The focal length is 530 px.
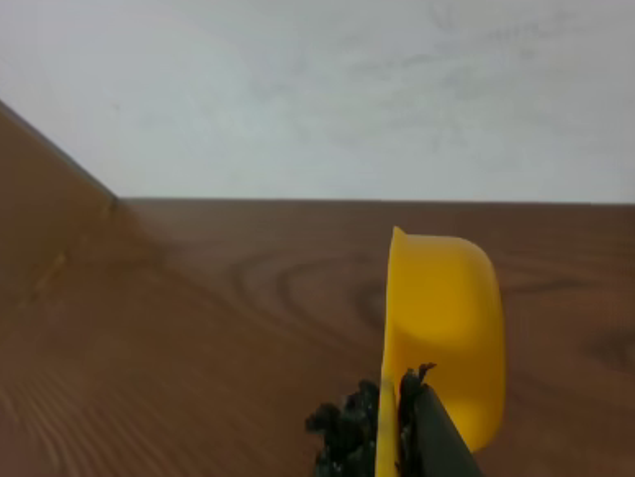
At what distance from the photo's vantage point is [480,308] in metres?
0.121

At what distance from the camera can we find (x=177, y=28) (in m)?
0.462

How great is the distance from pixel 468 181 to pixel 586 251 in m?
0.110

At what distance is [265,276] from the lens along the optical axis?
1.785 ft

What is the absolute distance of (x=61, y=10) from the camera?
21.72 inches

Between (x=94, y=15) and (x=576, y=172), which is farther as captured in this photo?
(x=94, y=15)

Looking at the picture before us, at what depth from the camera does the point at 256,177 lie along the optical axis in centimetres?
61.8

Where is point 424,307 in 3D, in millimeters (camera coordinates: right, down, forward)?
(25, 16, 121)

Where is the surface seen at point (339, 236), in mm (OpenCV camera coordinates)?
(23, -1, 511)

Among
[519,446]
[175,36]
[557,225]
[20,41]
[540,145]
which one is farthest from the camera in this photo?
[20,41]

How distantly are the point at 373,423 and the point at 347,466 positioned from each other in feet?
0.043

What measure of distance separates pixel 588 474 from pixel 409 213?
0.865 ft

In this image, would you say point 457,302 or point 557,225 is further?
point 557,225

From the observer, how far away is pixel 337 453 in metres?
0.075

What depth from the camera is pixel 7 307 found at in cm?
91.4

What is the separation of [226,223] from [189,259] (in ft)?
0.208

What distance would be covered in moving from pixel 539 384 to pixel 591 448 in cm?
4.6

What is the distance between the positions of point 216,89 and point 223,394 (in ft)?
0.900

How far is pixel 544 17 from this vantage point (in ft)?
0.871

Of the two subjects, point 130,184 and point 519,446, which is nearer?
point 519,446

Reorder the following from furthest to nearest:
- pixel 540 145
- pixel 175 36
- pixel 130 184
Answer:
pixel 130 184 → pixel 175 36 → pixel 540 145

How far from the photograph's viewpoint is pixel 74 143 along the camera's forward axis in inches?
34.68

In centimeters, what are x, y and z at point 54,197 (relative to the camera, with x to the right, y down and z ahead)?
(-43.8, -6.9, 94.5)
